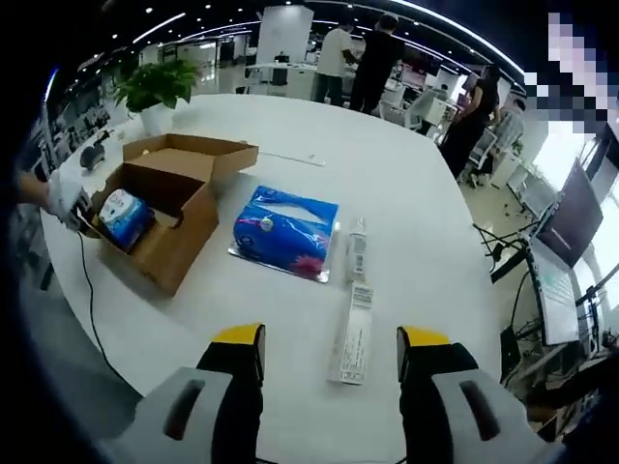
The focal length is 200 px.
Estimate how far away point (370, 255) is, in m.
0.336
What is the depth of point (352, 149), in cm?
57.1
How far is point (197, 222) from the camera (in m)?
0.253
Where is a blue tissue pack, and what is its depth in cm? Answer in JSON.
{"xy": [284, 242], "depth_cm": 26.0}
